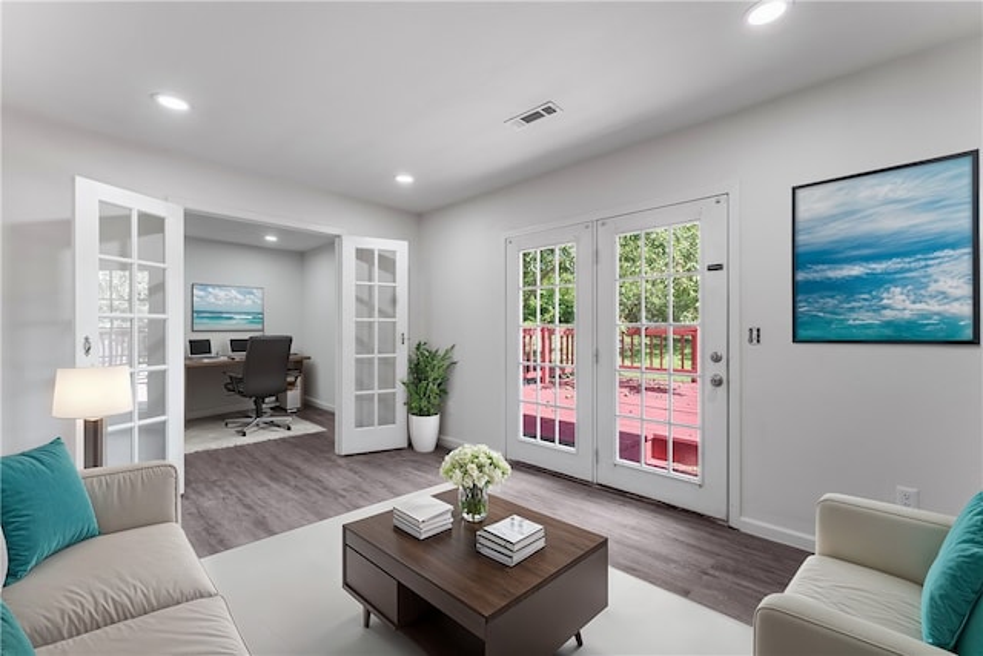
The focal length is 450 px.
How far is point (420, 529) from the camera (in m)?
1.792
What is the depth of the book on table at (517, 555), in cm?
160.4
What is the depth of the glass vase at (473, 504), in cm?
188.1
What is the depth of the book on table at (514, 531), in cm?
164.8
